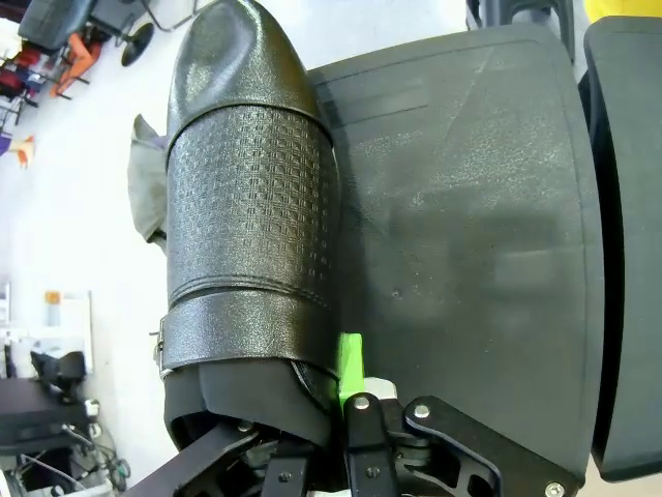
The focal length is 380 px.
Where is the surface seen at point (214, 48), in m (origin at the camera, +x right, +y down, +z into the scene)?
(-0.050, -0.087, 0.136)

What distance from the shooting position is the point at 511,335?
0.545ft

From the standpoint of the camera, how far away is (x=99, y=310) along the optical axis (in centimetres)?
188.3

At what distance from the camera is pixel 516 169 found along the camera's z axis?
0.153 meters

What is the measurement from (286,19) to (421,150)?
1745 mm

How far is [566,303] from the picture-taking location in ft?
0.503

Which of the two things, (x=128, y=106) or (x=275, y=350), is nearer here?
(x=275, y=350)

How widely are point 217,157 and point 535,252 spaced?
141 millimetres

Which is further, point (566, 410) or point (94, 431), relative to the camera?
point (94, 431)

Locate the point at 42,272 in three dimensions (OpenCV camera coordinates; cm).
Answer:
(-224.9, 14.1, 229.1)

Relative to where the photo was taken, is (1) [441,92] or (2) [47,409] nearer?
(1) [441,92]

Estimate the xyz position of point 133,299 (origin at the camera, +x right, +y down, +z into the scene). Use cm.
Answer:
(-103.1, 23.3, 174.6)

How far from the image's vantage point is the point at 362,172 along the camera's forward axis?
18.2 centimetres

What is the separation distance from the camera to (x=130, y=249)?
1.797 meters

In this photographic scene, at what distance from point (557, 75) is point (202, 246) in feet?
0.548

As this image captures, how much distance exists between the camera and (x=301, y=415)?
0.320 ft

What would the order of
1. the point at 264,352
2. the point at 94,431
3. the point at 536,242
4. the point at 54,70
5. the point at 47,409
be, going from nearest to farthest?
the point at 264,352 → the point at 536,242 → the point at 47,409 → the point at 94,431 → the point at 54,70

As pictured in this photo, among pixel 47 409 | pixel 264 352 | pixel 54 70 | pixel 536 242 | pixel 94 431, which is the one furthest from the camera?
pixel 54 70

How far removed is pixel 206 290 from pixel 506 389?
15.2 cm

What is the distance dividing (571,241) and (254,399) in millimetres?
147

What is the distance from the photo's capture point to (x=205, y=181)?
0.124 m

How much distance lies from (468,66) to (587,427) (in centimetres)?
19.4

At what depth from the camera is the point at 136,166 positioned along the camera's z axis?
0.619 metres
